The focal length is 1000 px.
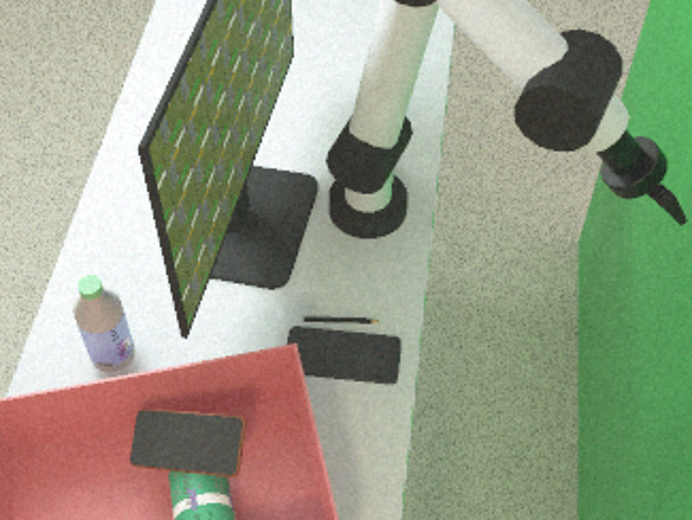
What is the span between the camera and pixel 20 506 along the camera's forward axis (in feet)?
3.923

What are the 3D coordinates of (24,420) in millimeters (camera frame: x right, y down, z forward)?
(-394, 197, 1197)

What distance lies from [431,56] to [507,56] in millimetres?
637

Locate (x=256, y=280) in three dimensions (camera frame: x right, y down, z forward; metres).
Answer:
(-0.126, 0.029, 1.404)

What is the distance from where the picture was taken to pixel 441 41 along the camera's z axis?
173.0 cm

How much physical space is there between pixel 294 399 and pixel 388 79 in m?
0.419

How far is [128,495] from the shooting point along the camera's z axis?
3.958 feet

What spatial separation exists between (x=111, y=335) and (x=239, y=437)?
0.241 m

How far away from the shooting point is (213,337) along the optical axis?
4.446 feet

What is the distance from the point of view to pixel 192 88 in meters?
1.096

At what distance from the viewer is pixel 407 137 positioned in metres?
1.395

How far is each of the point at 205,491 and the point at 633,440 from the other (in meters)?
0.820

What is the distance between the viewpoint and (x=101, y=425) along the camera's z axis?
1244mm

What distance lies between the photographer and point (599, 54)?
42.33 inches
